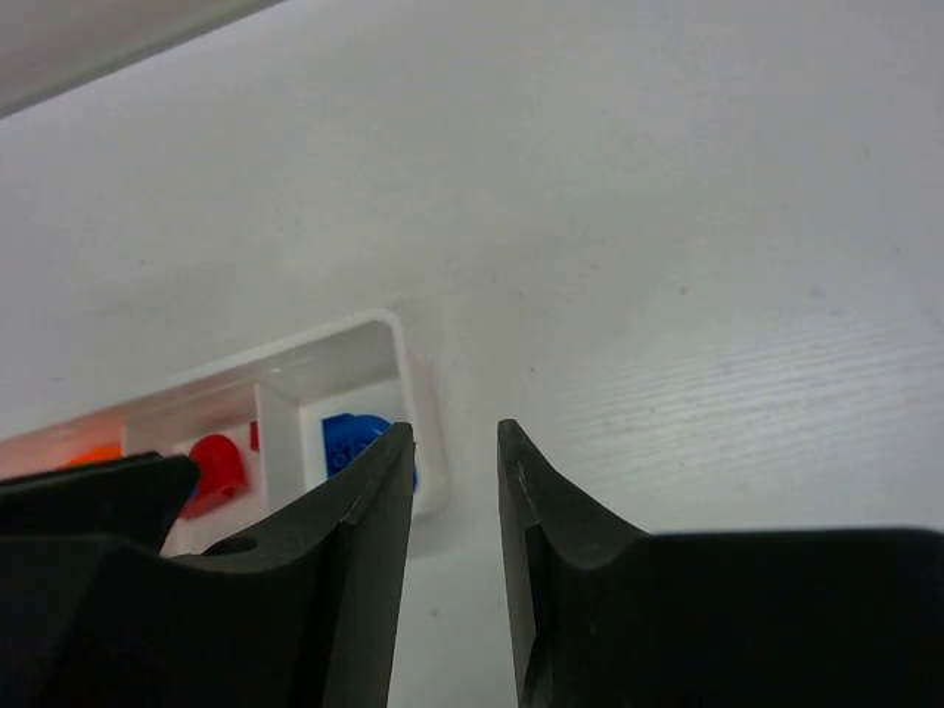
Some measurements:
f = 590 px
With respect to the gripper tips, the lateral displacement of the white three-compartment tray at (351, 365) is 0.059 meters to the left.
